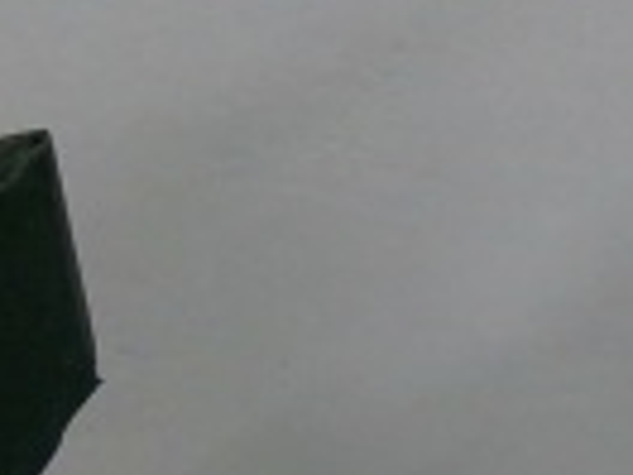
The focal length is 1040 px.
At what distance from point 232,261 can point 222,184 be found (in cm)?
1.5

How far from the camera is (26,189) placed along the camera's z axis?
0.289 ft

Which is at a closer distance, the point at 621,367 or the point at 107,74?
the point at 621,367

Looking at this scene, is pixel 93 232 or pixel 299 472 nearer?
pixel 299 472

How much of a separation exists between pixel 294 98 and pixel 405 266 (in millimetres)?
39

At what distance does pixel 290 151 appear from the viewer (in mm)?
183

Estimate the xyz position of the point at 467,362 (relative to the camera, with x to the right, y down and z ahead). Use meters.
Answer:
(0.024, 0.020, 0.162)

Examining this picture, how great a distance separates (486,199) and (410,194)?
13mm

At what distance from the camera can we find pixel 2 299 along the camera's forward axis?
85 millimetres

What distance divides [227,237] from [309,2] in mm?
52

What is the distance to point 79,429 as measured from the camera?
16.0 cm

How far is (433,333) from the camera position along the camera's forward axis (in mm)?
165

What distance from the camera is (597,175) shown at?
0.584 ft

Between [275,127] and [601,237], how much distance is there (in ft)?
0.20

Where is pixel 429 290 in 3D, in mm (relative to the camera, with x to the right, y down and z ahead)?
(19, 9, 169)

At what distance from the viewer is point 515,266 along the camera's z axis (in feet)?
0.56

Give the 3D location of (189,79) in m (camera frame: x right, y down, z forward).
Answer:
(-0.021, -0.028, 0.191)

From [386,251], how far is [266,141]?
0.097 ft

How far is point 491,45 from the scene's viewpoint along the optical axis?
193 millimetres

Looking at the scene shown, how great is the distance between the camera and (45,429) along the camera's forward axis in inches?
3.57
